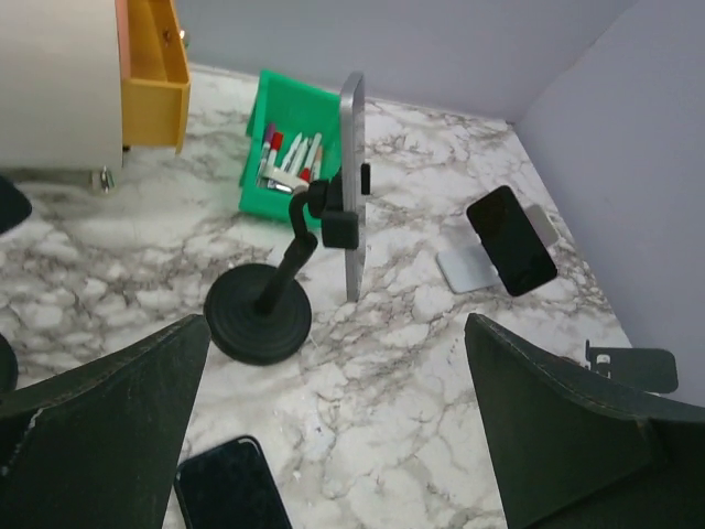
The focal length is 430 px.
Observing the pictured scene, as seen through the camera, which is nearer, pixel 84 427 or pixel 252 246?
pixel 84 427

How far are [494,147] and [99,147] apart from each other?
0.699 m

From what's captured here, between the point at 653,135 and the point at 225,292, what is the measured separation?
2.385ft

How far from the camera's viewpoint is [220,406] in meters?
0.399

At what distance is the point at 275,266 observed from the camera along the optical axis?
0.481 m

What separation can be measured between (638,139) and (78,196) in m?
0.834

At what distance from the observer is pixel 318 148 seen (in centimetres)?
59.8

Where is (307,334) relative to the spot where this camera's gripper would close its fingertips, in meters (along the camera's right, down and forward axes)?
(-0.045, 0.050, 0.315)

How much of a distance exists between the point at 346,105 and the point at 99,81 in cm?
19.5

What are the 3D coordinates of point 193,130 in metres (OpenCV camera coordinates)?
(-0.204, -0.174, 0.538)

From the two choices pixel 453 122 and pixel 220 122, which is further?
pixel 453 122

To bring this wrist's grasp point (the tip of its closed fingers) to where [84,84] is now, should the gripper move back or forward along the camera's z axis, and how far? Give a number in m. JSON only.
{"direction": "forward", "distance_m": 0.150}

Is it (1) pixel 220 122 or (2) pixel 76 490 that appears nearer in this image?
(2) pixel 76 490

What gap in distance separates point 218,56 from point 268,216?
0.858 feet

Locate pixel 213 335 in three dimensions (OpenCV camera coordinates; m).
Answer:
(-0.139, 0.064, 0.419)

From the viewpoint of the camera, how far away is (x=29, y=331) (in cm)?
36.1

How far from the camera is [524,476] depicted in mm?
99

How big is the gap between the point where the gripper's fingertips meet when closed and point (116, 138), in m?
0.298

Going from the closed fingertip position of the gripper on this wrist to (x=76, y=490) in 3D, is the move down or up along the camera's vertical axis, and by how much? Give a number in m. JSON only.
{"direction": "down", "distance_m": 0.022}

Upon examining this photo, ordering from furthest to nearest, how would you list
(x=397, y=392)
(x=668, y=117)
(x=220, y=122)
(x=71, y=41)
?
1. (x=668, y=117)
2. (x=220, y=122)
3. (x=397, y=392)
4. (x=71, y=41)

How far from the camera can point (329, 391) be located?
17.85 inches

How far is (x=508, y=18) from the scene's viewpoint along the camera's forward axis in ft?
2.237

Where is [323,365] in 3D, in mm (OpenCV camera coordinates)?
(-35, 102, 464)

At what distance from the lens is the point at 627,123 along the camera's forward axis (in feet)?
2.441

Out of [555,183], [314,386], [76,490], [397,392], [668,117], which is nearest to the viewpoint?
[76,490]

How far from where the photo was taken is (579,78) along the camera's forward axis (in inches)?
32.02

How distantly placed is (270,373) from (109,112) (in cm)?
26.8
